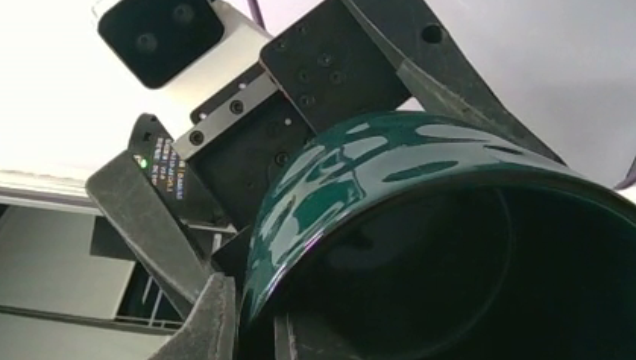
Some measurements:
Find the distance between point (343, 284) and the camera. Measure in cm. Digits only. 19.4
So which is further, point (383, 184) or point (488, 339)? point (488, 339)
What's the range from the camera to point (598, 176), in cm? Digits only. 82.1
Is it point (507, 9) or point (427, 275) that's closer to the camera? point (427, 275)
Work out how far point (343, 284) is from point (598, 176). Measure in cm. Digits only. 71.0
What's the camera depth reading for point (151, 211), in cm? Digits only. 23.1
